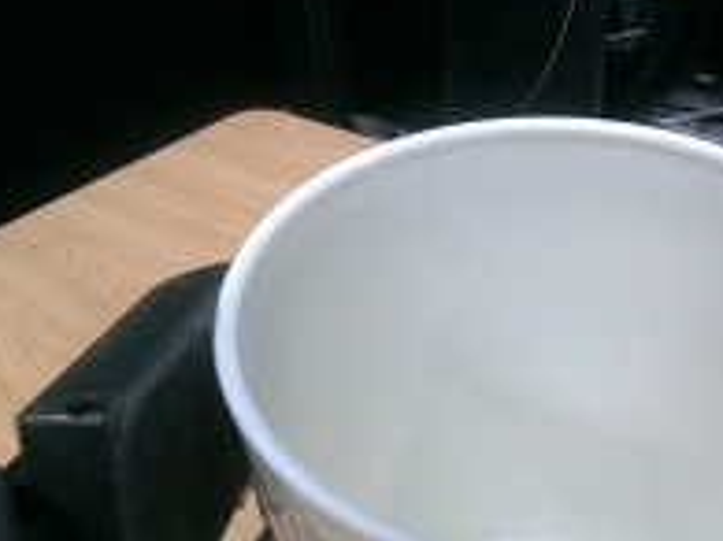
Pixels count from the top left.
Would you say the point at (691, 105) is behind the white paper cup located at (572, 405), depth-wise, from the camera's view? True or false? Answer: true
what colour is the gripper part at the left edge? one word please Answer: black
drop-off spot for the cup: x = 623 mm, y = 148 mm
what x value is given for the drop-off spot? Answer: the x value given is 623 mm.
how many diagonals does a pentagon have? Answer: five diagonals
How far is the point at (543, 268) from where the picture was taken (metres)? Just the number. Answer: 0.12
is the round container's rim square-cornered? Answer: no, the rim is curved
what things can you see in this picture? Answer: there's a white cup-like container, a dark gripper part, a wood-look tabletop and a thin wire in the dark background.
